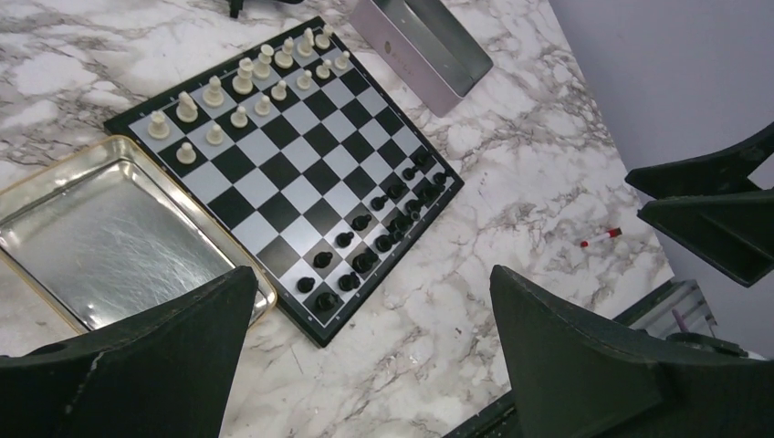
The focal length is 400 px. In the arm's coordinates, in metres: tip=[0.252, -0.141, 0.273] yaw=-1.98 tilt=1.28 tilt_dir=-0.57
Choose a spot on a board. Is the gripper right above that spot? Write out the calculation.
Board: at (294, 175)
Spot straight below the gripper: (248, 334)
Gap right in the picture ≈ 0.023 m
Gap up in the picture ≈ 0.160 m
Picture right, in the arm's axes = (cos(yaw), sin(yaw)) = (cos(-1.98), sin(-1.98)) = (-0.398, -0.917)
Picture up, in the arm's axes = (-sin(yaw), cos(yaw)) = (0.917, -0.398)
Move = gap right · picture right + gap up · picture up = 0.023 · (-0.398, -0.917) + 0.160 · (0.917, -0.398) = (0.138, -0.085) m
Goal = tip + move = (0.252, -0.141) + (0.138, -0.085) = (0.390, -0.226) m
Length of the move = √(0.138² + (-0.085)²) = 0.162 m
Lined up (within 0.02 m)? 0.162 ≥ 0.02, so no
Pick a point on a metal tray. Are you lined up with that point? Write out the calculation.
Metal tray: at (114, 244)
Spot straight below the gripper: (248, 334)
Gap right in the picture ≈ -0.119 m
Gap up in the picture ≈ 0.069 m
Picture right, in the arm's axes = (cos(yaw), sin(yaw)) = (cos(-1.98), sin(-1.98)) = (-0.398, -0.917)
Picture up, in the arm's axes = (-sin(yaw), cos(yaw)) = (0.917, -0.398)
Move = gap right · picture right + gap up · picture up = -0.119 · (-0.398, -0.917) + 0.069 · (0.917, -0.398) = (0.111, 0.082) m
Goal = tip + move = (0.252, -0.141) + (0.111, 0.082) = (0.363, -0.059) m
Length of the move = √(0.111² + 0.082²) = 0.138 m
Lined up (within 0.02 m)? 0.138 ≥ 0.02, so no
